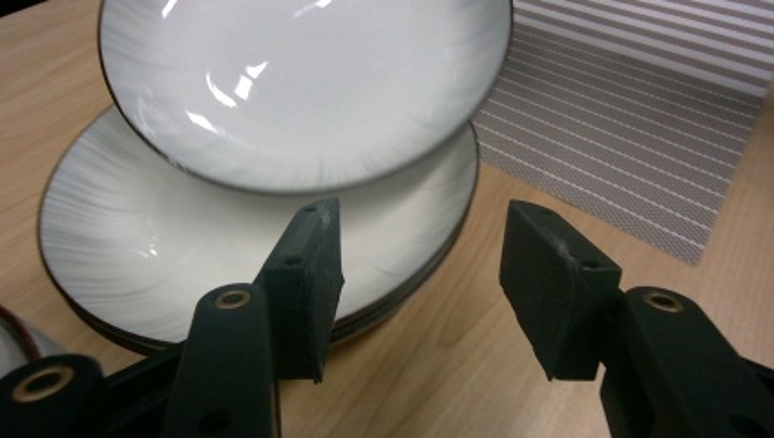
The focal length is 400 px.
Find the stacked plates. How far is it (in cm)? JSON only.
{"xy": [183, 247], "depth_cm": 17.2}
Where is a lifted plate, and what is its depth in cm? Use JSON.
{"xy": [302, 83], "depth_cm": 19.4}
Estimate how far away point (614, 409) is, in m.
0.067
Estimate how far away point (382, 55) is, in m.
0.192
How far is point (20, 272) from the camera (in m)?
0.183
